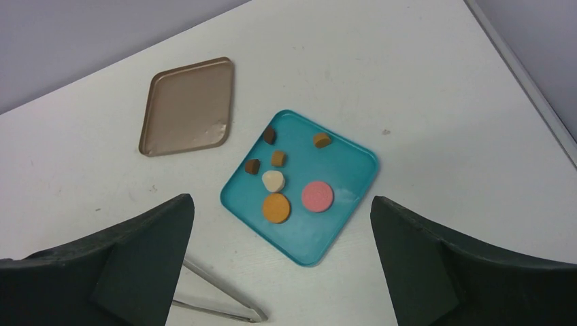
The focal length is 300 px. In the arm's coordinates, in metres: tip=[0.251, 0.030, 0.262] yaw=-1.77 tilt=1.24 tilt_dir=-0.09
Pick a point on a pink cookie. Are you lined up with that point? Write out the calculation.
Pink cookie: pixel (317, 196)
Where the gripper would land, going straight down: (347, 243)
Error right in the image: about -0.037 m
Error up in the image: about 0.063 m
Image right, in the arm's axes = (cos(yaw), sin(yaw)) = (cos(-1.77), sin(-1.77)) = (-0.198, -0.980)
Image up, in the arm's axes = (-sin(yaw), cos(yaw)) = (0.980, -0.198)
Move = error right * image right + error up * image up = -0.037 * (-0.198, -0.980) + 0.063 * (0.980, -0.198) = (0.069, 0.024) m
New position = tip + move = (0.251, 0.030) + (0.069, 0.024) = (0.320, 0.054) m
Distance to move = sqrt(0.069^2 + 0.024^2) = 0.073 m
Lined up (within 0.02 m)? 0.073 >= 0.02, so no
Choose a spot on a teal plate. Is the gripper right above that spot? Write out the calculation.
Teal plate: pixel (341, 164)
Where the gripper would land, going straight down: (347, 243)
Error right in the image: about -0.001 m
Error up in the image: about 0.109 m
Image right, in the arm's axes = (cos(yaw), sin(yaw)) = (cos(-1.77), sin(-1.77)) = (-0.198, -0.980)
Image up, in the arm's axes = (-sin(yaw), cos(yaw)) = (0.980, -0.198)
Move = error right * image right + error up * image up = -0.001 * (-0.198, -0.980) + 0.109 * (0.980, -0.198) = (0.107, -0.021) m
New position = tip + move = (0.251, 0.030) + (0.107, -0.021) = (0.358, 0.009) m
Distance to move = sqrt(0.107^2 + (-0.021)^2) = 0.109 m
Lined up (within 0.02 m)? 0.109 >= 0.02, so no
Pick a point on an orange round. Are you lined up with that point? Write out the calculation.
Orange round: pixel (275, 205)
Where the gripper would land, going straight down: (347, 243)
Error right in the image: about -0.099 m
Error up in the image: about 0.055 m
Image right, in the arm's axes = (cos(yaw), sin(yaw)) = (cos(-1.77), sin(-1.77)) = (-0.198, -0.980)
Image up, in the arm's axes = (-sin(yaw), cos(yaw)) = (0.980, -0.198)
Move = error right * image right + error up * image up = -0.099 * (-0.198, -0.980) + 0.055 * (0.980, -0.198) = (0.074, 0.086) m
New position = tip + move = (0.251, 0.030) + (0.074, 0.086) = (0.325, 0.116) m
Distance to move = sqrt(0.074^2 + 0.086^2) = 0.113 m
Lined up (within 0.02 m)? 0.113 >= 0.02, so no
